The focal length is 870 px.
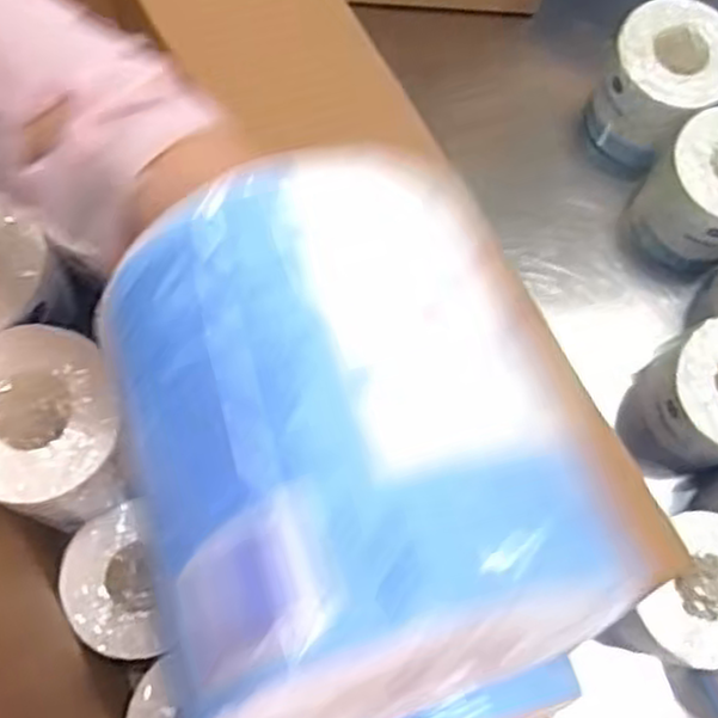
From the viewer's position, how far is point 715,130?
0.66 meters

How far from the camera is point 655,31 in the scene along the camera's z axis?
69.0 centimetres

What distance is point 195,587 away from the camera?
0.16 m

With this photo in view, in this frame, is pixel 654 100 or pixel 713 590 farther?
pixel 654 100

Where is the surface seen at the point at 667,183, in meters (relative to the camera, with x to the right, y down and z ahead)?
(0.249, -0.142, 0.696)

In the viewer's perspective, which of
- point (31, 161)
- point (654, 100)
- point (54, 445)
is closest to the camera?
point (31, 161)

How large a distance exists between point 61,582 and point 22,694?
91mm

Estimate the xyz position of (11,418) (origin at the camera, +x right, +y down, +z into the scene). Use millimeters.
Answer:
(-190, 33, 481)

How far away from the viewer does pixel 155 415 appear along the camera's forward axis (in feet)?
0.59

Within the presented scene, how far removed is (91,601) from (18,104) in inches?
14.92

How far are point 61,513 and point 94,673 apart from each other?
0.331 feet

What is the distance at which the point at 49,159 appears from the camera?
10.54 inches

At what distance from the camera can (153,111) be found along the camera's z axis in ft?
0.87

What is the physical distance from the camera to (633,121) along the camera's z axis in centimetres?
73.3

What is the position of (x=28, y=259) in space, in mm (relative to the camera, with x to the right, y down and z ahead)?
(-188, -57, 497)

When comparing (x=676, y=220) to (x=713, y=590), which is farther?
(x=676, y=220)

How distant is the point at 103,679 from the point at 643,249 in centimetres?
55.2

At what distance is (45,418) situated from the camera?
0.48m

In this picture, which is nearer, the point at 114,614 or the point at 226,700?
the point at 226,700

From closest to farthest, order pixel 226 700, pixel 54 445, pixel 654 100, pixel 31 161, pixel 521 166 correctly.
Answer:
pixel 226 700
pixel 31 161
pixel 54 445
pixel 654 100
pixel 521 166

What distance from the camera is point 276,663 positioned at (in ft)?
0.48

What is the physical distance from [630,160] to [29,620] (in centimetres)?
61.0

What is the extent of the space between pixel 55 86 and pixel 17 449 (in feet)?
0.88
